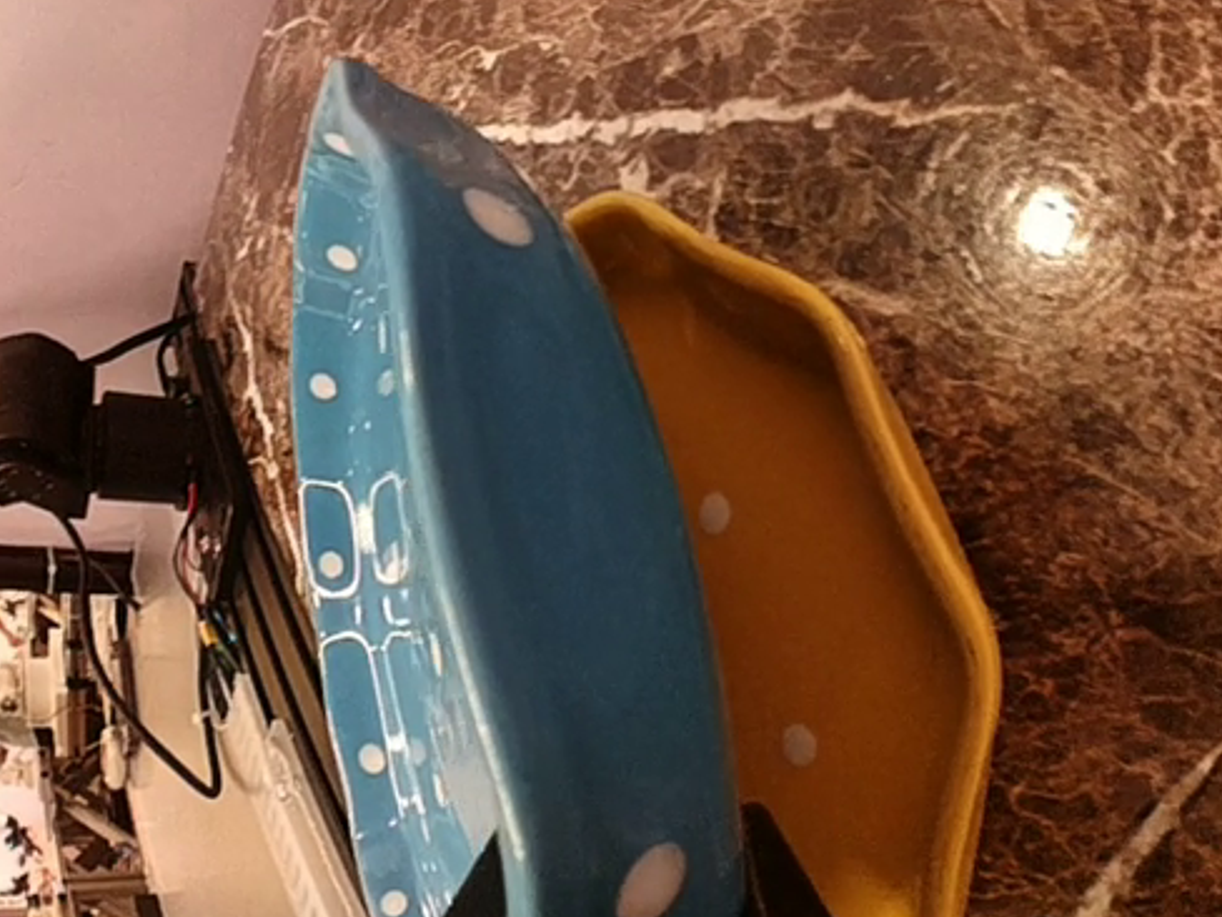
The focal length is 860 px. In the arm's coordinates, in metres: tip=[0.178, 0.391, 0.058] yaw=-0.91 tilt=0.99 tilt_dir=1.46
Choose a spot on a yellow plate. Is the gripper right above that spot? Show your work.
Yellow plate: at (855, 640)
Going straight down, the gripper lands at: (841, 773)
Error right in the image ≈ 0.002 m
Error up in the image ≈ 0.021 m
Image right, in the arm's axes = (cos(yaw), sin(yaw)) = (cos(-0.91), sin(-0.91)) = (0.614, -0.790)
Image up, in the arm's axes = (-sin(yaw), cos(yaw)) = (0.790, 0.614)
Move = error right × image right + error up × image up = 0.002 × (0.614, -0.790) + 0.021 × (0.790, 0.614) = (0.018, 0.011) m
New position = tip + move = (0.178, 0.391) + (0.018, 0.011) = (0.196, 0.402) m
Distance to move = √(0.018² + 0.011²) = 0.021 m
Lined up (within 0.02 m)? 0.021 ≥ 0.02, so no
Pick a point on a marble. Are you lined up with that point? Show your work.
Marble: at (1078, 83)
Going straight down, the gripper lands at: (841, 773)
Error right in the image ≈ 0.045 m
Error up in the image ≈ 0.100 m
Image right, in the arm's axes = (cos(yaw), sin(yaw)) = (cos(-0.91), sin(-0.91)) = (0.614, -0.790)
Image up, in the arm's axes = (-sin(yaw), cos(yaw)) = (0.790, 0.614)
Move = error right × image right + error up × image up = 0.045 × (0.614, -0.790) + 0.100 × (0.790, 0.614) = (0.107, 0.026) m
New position = tip + move = (0.178, 0.391) + (0.107, 0.026) = (0.285, 0.417) m
Distance to move = √(0.107² + 0.026²) = 0.110 m
Lined up (within 0.02 m)? 0.110 ≥ 0.02, so no
